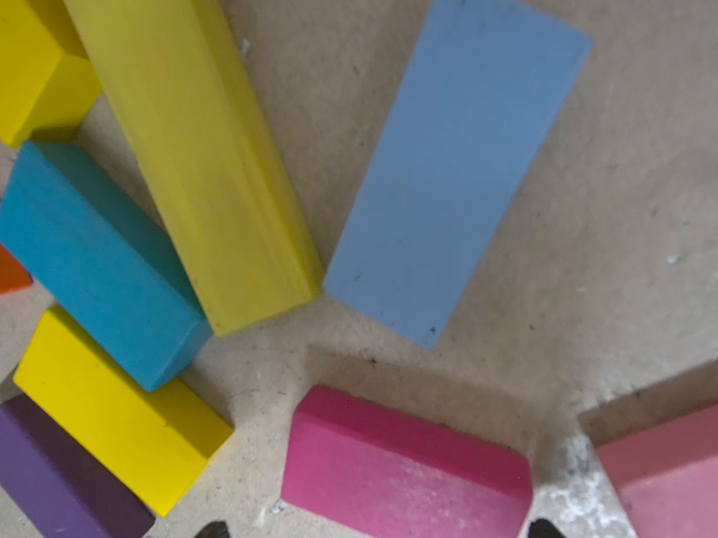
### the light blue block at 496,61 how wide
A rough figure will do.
Approximately 0.03 m.

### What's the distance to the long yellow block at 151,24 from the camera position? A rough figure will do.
Approximately 0.08 m.

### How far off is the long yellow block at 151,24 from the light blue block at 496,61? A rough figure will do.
Approximately 0.07 m.

